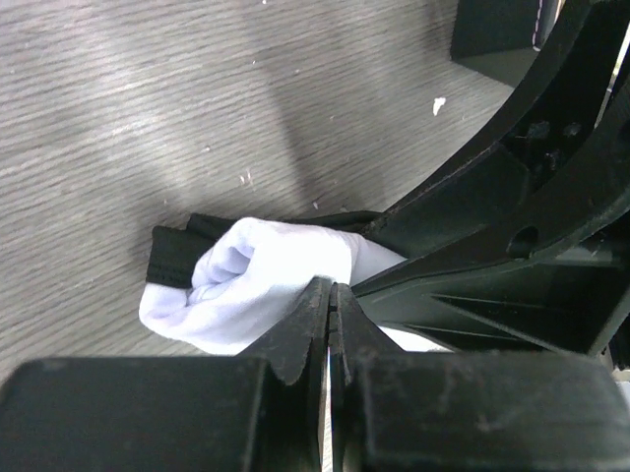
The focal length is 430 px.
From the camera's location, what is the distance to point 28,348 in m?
0.135

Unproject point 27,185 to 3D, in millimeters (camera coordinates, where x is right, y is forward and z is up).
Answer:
(-84, 127, 15)

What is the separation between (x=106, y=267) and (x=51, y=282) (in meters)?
0.016

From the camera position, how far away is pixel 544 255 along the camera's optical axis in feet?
0.310

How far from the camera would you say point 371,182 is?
0.194 meters

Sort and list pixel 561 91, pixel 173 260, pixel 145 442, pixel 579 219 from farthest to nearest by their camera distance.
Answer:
pixel 173 260, pixel 561 91, pixel 579 219, pixel 145 442

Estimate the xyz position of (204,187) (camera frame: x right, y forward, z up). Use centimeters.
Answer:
(-3.9, 15.4, 1.7)

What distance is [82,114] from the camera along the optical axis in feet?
0.428

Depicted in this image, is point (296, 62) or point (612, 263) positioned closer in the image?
point (612, 263)

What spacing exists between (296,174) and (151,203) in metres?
0.057

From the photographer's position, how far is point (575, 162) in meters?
0.090

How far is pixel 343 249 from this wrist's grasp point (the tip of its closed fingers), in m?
0.015

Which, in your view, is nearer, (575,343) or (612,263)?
(612,263)

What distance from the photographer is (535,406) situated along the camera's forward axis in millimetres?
31

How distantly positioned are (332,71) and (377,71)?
24 mm

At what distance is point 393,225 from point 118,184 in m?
0.096

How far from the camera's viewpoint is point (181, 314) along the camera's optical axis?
13.1 centimetres

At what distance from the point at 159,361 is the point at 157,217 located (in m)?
0.121

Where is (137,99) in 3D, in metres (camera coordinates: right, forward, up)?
(-0.056, 0.137, 0.043)

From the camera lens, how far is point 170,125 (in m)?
0.144

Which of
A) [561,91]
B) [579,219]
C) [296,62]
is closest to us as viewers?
[579,219]

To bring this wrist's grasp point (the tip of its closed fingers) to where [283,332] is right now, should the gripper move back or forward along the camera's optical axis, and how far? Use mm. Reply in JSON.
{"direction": "back", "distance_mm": 53}

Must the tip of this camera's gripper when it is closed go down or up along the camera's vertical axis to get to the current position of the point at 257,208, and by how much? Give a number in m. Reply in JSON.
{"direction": "up", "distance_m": 0.029}

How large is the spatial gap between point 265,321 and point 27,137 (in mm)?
87

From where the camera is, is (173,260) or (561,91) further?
(173,260)

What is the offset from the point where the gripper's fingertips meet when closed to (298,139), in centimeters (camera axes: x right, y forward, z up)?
(-1.0, 2.1, 5.7)

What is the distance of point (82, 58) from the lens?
0.419ft
